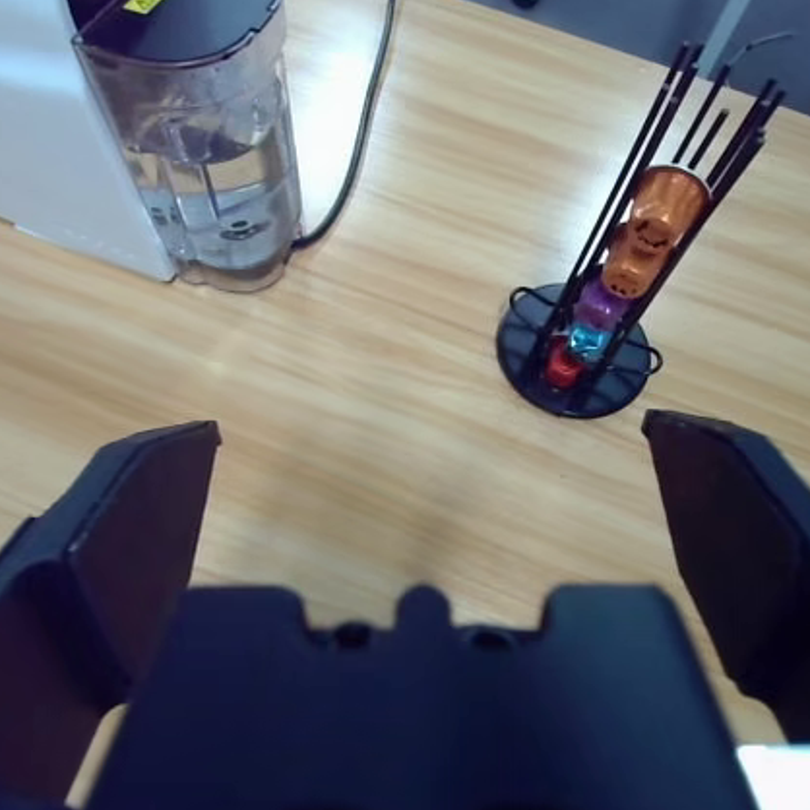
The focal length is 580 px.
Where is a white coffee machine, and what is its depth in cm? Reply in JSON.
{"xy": [97, 103], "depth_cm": 28.2}
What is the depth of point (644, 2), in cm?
189.7
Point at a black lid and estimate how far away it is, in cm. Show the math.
Pixel: (218, 2)
Edges: (103, 11), (274, 11)
Size in pixels = 274 - 103 = 171 px
Actual size: about 7.9 cm
Distance = focal length * actual size / size in pixels = 580 * 7.9 / 171 = 26.8 cm
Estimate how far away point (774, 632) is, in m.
0.079
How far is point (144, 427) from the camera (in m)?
0.365
